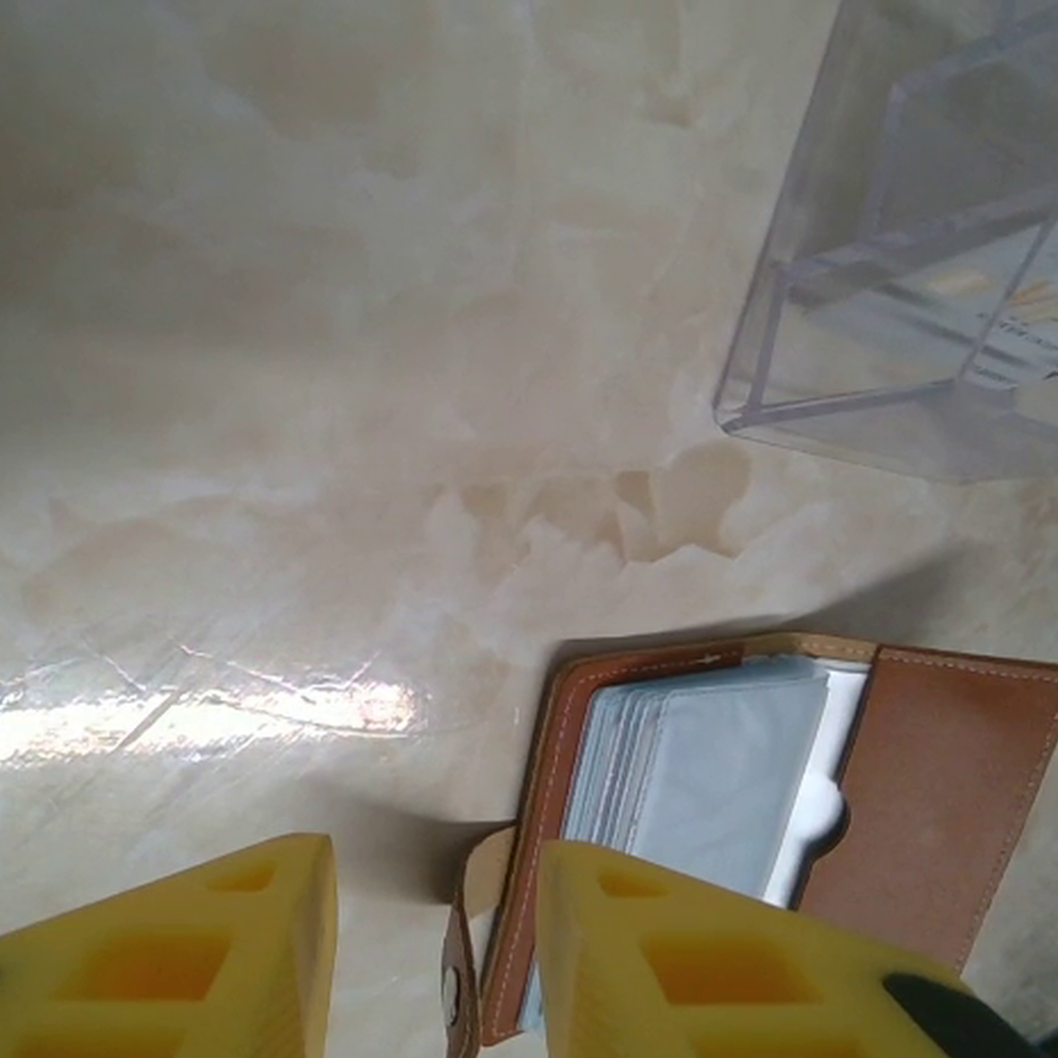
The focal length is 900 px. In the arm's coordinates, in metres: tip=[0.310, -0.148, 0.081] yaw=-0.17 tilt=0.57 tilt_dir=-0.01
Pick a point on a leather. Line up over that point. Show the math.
Leather: at (954, 738)
Where the gripper would land: (217, 633)
Offset right in the image ≈ 0.187 m
Offset up in the image ≈ -0.065 m
Image right, in the arm's axes = (cos(yaw), sin(yaw)) = (cos(-0.17), sin(-0.17)) = (0.986, -0.169)
Image up, in the arm's axes = (-sin(yaw), cos(yaw)) = (0.169, 0.986)
Move = offset right × image right + offset up × image up = 0.187 × (0.986, -0.169) + (-0.065) × (0.169, 0.986) = (0.173, -0.096) m
Goal = tip + move = (0.310, -0.148) + (0.173, -0.096) = (0.483, -0.244) m
Length of the move = √(0.173² + (-0.096)²) = 0.198 m
Lined up before moving (within 0.02 m)? 0.198 ≥ 0.02, so no
